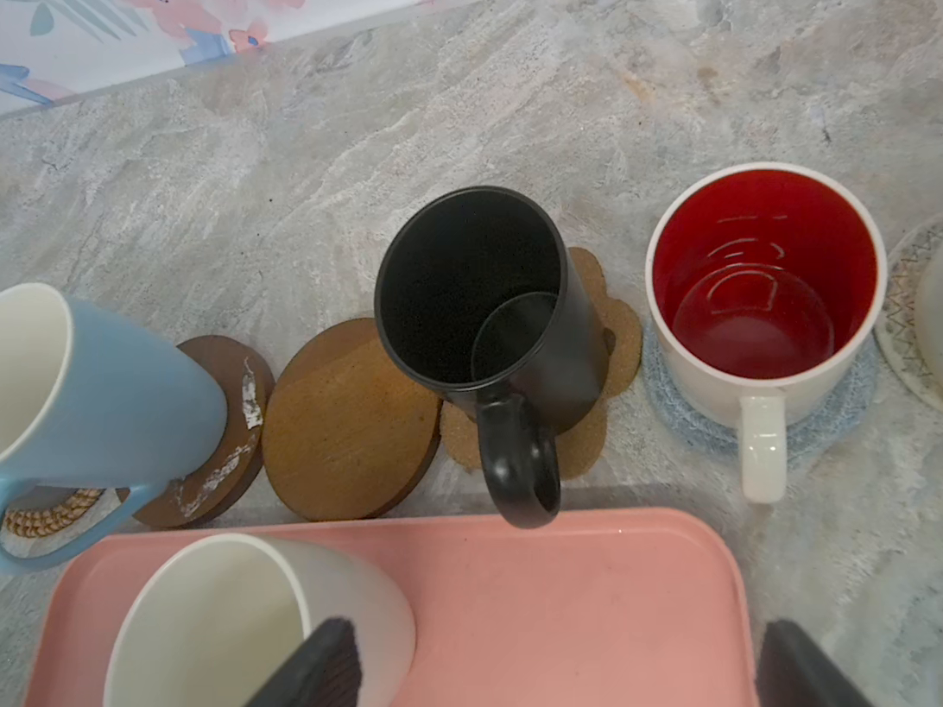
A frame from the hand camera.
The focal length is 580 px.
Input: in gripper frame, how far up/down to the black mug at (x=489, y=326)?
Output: 0.06 metres down.
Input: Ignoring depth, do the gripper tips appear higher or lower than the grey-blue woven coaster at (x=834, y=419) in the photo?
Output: Lower.
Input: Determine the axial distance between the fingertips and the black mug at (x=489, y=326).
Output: 0.22 metres.
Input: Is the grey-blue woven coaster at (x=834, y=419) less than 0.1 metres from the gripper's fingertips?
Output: No.
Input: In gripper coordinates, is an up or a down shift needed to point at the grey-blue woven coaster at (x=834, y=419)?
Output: Down.
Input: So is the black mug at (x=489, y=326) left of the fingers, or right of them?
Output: Left.
